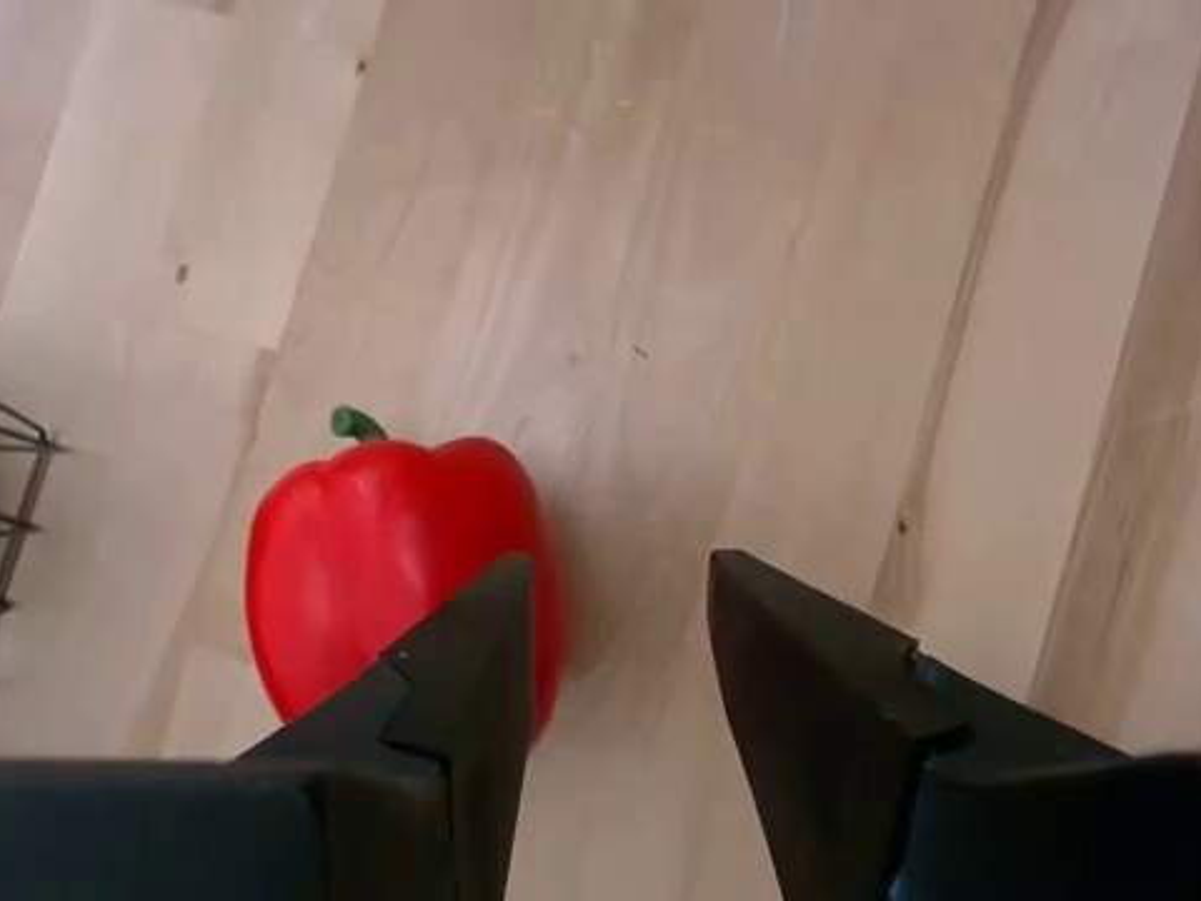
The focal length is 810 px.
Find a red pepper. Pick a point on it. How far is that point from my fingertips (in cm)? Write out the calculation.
Where the fingertips would meet: at (617, 600), depth: about 11.0 cm
Red pepper: at (389, 521), depth: about 17.4 cm
Ahead = object depth - fingertip depth = 17.4 - 11.0 = 6.4 cm
Right of the fingertips: about -4.3 cm
Down from the fingertips: about -0.6 cm
Total distance = sqrt(ahead^2 + right^2 + down^2) = sqrt(6.4^2 + (-4.3)^2 + (-0.6)^2) = 7.7 cm
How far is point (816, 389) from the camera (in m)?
0.233
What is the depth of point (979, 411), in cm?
22.8
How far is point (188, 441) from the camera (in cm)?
24.9
